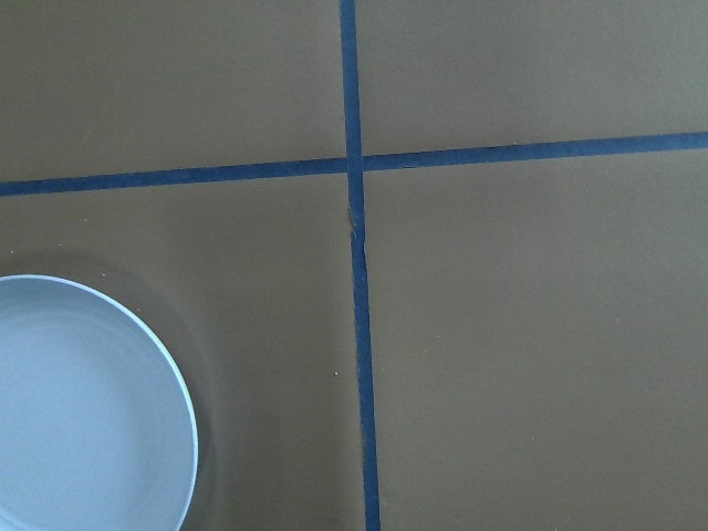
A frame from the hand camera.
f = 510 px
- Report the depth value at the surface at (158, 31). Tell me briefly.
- Somewhere near 35.3 cm.
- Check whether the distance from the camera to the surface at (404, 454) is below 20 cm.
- no
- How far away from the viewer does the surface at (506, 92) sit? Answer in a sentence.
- It's roughly 33.4 cm from the lens.
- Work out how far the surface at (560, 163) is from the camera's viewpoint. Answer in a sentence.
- The depth is 33.4 cm.
